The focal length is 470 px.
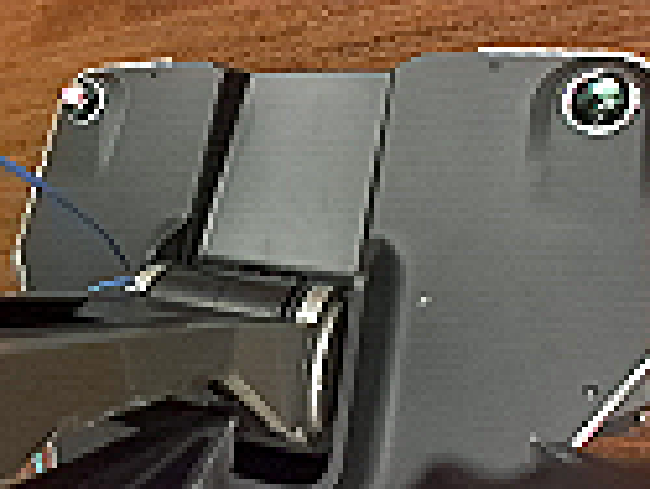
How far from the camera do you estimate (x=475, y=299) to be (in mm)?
397

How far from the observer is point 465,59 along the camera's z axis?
446mm

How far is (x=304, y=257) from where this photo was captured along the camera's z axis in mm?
468

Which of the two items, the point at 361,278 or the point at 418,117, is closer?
the point at 361,278

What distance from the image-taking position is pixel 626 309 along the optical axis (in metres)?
0.372

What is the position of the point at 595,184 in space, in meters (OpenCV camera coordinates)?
(0.223, -0.050, 0.395)

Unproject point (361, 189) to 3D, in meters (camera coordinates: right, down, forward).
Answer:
(0.036, -0.055, 0.475)

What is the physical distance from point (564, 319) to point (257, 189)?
1.041 ft

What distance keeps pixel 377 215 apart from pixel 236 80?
0.246 meters

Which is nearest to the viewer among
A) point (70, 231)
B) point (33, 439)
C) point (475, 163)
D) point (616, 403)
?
point (33, 439)

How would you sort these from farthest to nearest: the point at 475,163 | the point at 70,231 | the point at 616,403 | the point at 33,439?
the point at 70,231, the point at 475,163, the point at 616,403, the point at 33,439

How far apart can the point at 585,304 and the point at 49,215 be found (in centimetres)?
56.5

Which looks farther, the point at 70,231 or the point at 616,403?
the point at 70,231

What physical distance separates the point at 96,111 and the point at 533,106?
470mm

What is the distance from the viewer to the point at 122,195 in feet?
1.704

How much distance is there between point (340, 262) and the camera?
45.4 centimetres

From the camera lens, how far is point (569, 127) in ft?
1.341

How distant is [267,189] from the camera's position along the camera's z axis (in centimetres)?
50.6

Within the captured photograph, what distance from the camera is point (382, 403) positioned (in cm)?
39.0

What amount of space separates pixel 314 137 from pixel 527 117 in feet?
0.692

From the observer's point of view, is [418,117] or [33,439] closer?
[33,439]

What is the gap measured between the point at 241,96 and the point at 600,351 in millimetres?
438

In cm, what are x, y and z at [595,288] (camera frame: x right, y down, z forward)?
(21.5, 3.5, 38.1)
